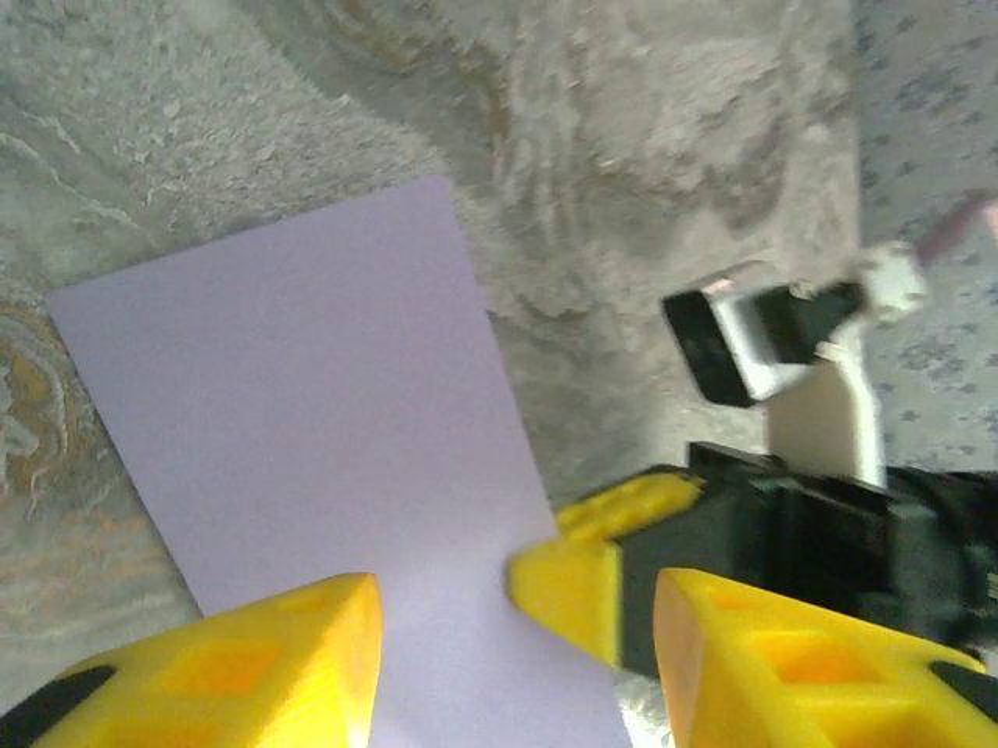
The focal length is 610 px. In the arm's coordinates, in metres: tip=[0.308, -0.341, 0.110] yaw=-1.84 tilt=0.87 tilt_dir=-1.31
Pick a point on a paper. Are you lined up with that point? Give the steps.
Paper: at (297, 382)
Going straight down, the gripper lands at: (260, 497)
Error right in the image ~ 0.010 m
Error up in the image ~ 0.031 m
Image right, in the arm's axes = (cos(yaw), sin(yaw)) = (cos(-1.84), sin(-1.84)) = (-0.266, -0.964)
Image up, in the arm's axes = (-sin(yaw), cos(yaw)) = (0.964, -0.266)
Move = error right * image right + error up * image up = 0.010 * (-0.266, -0.964) + 0.031 * (0.964, -0.266) = (0.027, -0.018) m
Target = tip + move = (0.308, -0.341) + (0.027, -0.018) = (0.335, -0.359) m
Distance to move = sqrt(0.027**2 + (-0.018)**2) = 0.032 m
Lined up (within 0.02 m)? 0.032 >= 0.02, so no
